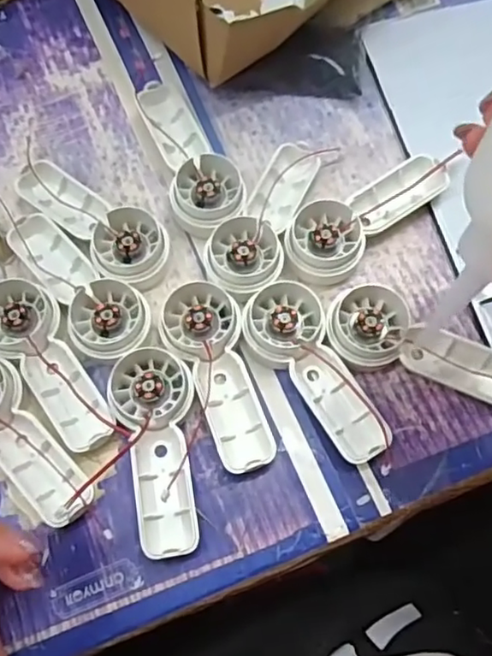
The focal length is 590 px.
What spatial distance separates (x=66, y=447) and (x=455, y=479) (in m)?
0.21

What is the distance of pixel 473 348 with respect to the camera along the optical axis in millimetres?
344

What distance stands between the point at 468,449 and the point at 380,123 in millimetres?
225

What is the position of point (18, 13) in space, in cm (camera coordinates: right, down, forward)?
(-17.1, -23.6, 44.3)

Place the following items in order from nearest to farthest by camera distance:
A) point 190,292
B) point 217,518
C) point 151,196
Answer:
point 217,518 < point 190,292 < point 151,196

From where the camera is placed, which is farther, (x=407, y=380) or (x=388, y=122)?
(x=388, y=122)

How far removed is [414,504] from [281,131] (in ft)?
0.84

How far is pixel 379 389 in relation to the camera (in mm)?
346

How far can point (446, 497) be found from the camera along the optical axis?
0.33 metres

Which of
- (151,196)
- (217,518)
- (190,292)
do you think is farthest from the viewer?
(151,196)

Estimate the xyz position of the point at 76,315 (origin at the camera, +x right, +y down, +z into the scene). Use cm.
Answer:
(-9.9, -0.7, 34.2)

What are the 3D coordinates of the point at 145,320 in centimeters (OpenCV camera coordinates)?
(-6.0, -0.4, 35.0)

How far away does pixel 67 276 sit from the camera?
0.36 meters

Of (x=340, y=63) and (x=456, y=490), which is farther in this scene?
(x=340, y=63)

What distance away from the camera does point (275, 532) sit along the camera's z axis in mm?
317

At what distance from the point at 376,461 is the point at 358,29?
30.1cm

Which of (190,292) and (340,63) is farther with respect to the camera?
(340,63)

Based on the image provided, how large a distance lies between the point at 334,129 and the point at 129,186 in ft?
0.48

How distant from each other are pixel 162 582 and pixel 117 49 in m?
0.36

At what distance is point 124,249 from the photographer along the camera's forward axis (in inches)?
14.01

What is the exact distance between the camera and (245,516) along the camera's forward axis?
0.32 metres

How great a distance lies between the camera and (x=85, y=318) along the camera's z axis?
34.7 centimetres

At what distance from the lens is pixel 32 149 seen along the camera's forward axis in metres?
0.40
